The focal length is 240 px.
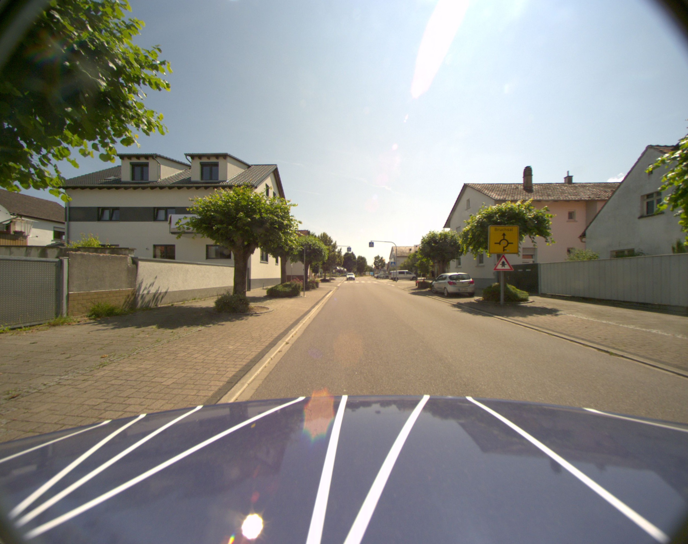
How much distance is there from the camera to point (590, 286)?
10977 millimetres

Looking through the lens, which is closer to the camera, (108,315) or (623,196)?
(108,315)

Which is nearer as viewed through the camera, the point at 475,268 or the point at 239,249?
the point at 239,249

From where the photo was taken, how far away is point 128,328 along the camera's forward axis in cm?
639

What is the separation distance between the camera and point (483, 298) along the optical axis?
41.6ft

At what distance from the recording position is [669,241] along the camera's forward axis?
33.7 feet

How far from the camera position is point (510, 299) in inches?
432

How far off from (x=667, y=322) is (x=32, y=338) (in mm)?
16424

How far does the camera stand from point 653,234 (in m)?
10.8

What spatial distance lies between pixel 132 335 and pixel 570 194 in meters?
26.5

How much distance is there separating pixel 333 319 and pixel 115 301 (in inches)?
273

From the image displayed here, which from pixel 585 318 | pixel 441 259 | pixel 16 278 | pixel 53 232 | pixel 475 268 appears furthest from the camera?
pixel 53 232

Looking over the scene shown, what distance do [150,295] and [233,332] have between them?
16.0ft

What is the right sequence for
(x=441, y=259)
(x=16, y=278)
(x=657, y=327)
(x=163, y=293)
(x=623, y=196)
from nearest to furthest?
(x=16, y=278)
(x=657, y=327)
(x=163, y=293)
(x=623, y=196)
(x=441, y=259)

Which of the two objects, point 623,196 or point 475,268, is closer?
point 623,196

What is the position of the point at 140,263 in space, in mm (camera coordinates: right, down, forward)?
(-7147, -402, 8424)

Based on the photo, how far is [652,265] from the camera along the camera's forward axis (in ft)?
28.5

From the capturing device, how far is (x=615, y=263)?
9.86 metres

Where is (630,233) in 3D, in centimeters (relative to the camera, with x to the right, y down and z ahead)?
(1381, -201, 1170)

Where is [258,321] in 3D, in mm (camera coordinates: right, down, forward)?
(-2854, 1532, 7959)

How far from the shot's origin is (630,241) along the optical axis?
38.4ft

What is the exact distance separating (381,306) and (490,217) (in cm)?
654

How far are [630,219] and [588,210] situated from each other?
7623mm
